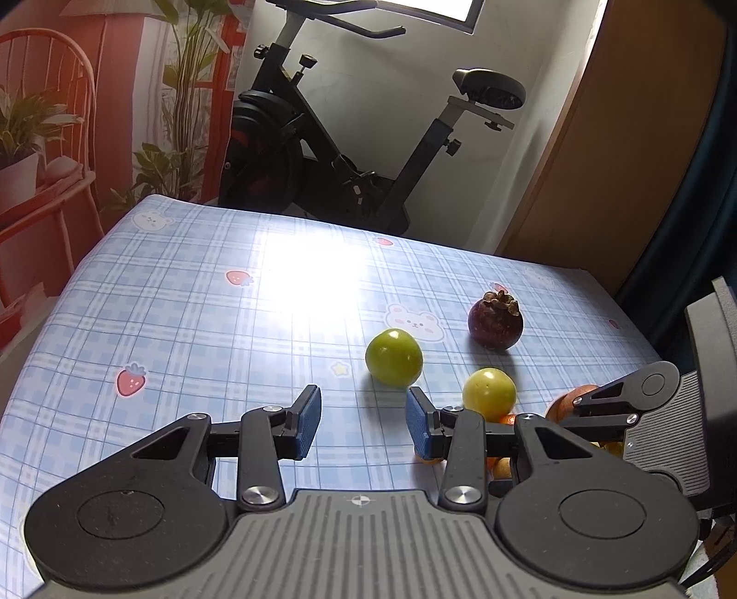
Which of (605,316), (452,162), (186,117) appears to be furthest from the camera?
(452,162)

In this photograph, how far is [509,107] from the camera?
783mm

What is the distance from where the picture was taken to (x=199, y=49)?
0.62 m

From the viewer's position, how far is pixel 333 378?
0.28 meters

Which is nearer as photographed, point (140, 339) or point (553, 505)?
point (553, 505)

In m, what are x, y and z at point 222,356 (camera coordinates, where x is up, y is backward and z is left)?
(-0.038, -0.261, 0.115)

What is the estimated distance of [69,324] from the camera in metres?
0.23

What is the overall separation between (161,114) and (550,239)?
3.213 ft

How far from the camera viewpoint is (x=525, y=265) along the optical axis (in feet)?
1.90

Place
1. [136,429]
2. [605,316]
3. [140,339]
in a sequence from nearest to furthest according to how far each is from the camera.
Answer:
[136,429] → [140,339] → [605,316]

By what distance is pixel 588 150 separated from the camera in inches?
20.86

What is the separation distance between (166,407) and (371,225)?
0.97 meters

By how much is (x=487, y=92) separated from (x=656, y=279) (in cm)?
63.7

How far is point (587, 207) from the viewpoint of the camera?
59.5 cm

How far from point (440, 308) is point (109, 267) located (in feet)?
1.25

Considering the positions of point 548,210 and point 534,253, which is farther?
point 534,253

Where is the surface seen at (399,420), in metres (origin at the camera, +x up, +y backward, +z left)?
(-0.088, -0.263, -0.028)

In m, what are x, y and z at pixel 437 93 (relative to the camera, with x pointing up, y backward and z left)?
(0.805, -1.071, -0.273)

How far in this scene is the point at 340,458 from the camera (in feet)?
0.74

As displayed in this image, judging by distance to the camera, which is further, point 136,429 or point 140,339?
point 140,339

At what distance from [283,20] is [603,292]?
1360mm

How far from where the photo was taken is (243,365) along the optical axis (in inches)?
10.30

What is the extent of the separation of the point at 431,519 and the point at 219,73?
42.58 inches
